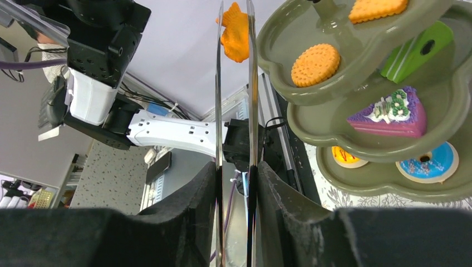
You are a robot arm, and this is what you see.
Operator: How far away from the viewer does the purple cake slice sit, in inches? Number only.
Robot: 9.4
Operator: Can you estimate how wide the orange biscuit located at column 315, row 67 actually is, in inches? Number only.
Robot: 1.8
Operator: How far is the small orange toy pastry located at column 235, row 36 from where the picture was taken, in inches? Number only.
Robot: 6.8
